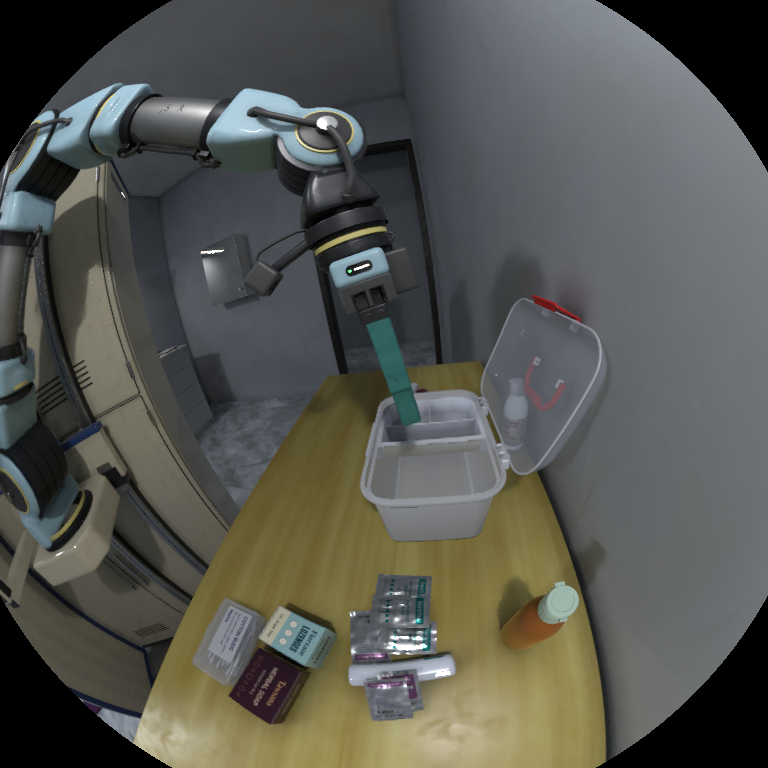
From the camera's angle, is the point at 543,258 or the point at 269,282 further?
the point at 543,258

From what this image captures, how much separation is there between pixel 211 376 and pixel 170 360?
805 mm

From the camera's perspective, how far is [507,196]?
0.331 metres

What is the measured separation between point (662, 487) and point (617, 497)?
0.065 metres

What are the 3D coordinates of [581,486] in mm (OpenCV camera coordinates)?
(231, 120, 232)

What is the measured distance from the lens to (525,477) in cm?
35.5

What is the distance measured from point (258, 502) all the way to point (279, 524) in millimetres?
73

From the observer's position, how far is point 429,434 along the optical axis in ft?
1.249

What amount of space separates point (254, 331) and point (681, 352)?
2589 millimetres

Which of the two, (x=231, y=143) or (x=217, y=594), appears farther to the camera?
(x=217, y=594)

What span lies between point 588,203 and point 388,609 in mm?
457

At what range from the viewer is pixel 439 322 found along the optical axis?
6.635 ft

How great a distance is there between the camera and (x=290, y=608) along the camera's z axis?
221mm

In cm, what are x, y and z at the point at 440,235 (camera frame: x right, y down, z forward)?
(32.6, -85.6, 133.7)

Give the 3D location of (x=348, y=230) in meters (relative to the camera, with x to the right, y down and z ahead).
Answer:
(-0.025, -0.109, 0.165)

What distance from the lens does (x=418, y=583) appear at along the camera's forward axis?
0.242 meters

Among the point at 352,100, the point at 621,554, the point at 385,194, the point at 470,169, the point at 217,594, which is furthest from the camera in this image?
the point at 385,194

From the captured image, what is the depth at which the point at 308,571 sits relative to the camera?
10.68 inches

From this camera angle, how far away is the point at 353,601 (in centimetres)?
23.1

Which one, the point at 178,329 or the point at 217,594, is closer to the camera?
the point at 217,594

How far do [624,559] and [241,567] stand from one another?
0.454 meters

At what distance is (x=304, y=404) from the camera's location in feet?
7.559

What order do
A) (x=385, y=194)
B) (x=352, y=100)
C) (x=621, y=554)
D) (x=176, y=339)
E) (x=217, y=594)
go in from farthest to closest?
(x=385, y=194) → (x=176, y=339) → (x=352, y=100) → (x=217, y=594) → (x=621, y=554)
